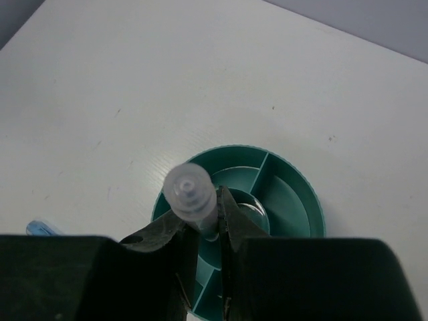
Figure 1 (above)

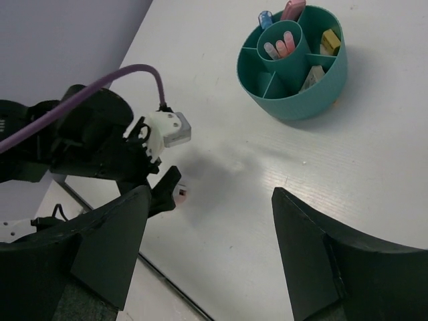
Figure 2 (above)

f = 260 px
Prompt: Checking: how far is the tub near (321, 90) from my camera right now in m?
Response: 0.34 m

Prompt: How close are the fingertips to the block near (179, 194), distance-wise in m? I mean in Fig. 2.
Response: 0.35 m

